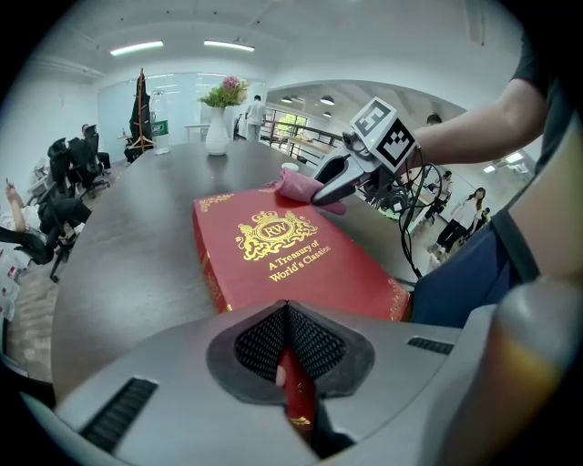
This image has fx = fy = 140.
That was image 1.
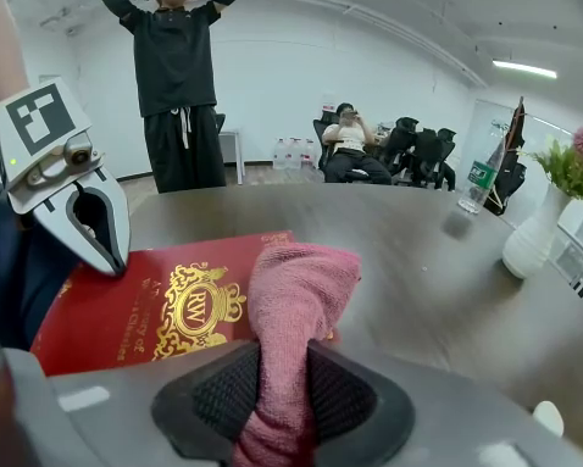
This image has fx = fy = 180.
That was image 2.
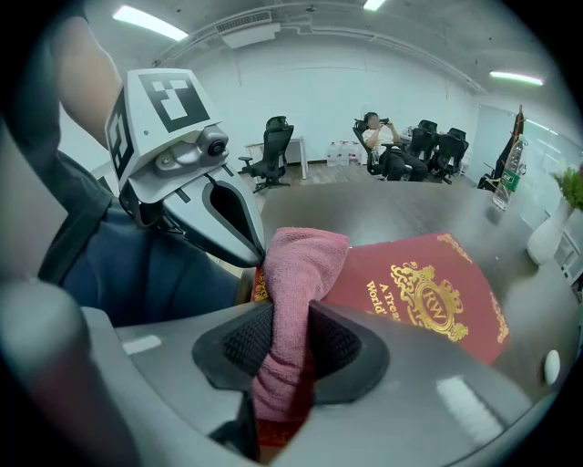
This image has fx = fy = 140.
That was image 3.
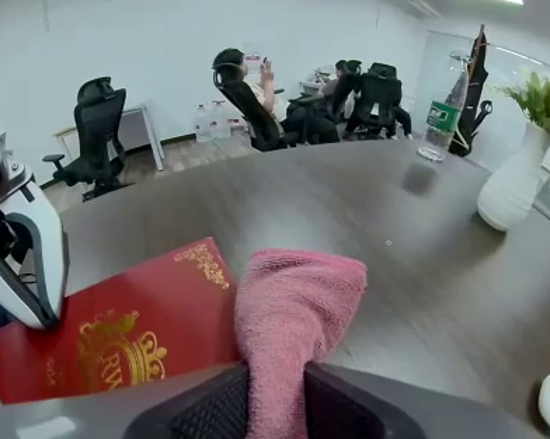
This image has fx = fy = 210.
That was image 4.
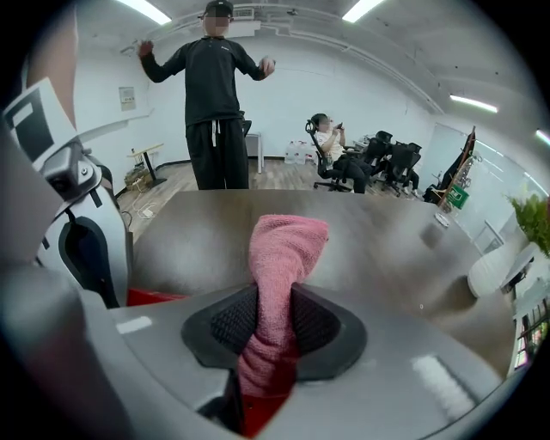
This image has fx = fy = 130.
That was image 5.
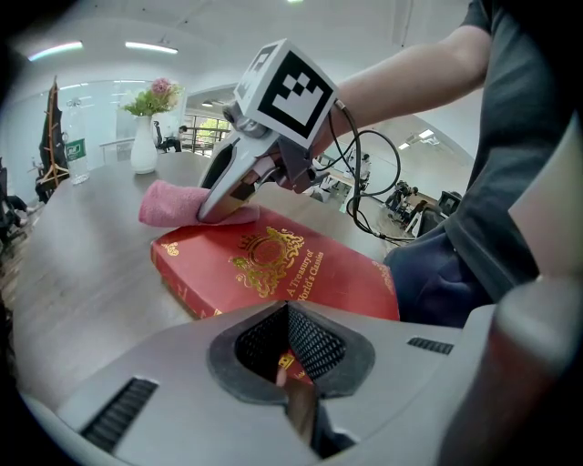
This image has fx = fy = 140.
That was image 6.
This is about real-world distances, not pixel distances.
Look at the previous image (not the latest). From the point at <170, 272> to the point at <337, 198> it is 414 mm.
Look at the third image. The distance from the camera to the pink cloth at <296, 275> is 104 mm.
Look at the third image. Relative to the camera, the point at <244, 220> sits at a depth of 136 mm.
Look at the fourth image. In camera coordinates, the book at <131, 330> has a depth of 113 mm.
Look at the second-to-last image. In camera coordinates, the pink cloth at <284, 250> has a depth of 104 mm.
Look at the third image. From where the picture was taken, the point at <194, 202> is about 96 mm away.
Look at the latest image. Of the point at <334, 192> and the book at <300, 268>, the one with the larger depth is the point at <334, 192>.
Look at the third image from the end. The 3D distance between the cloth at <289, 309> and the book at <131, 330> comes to 109 mm.
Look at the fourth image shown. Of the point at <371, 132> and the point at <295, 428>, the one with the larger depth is the point at <371, 132>.
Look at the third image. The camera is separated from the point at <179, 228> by 97 mm.
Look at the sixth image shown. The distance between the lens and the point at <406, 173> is 3955 mm.
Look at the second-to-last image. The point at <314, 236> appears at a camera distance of 111 mm.
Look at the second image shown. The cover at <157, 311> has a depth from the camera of 118 mm.
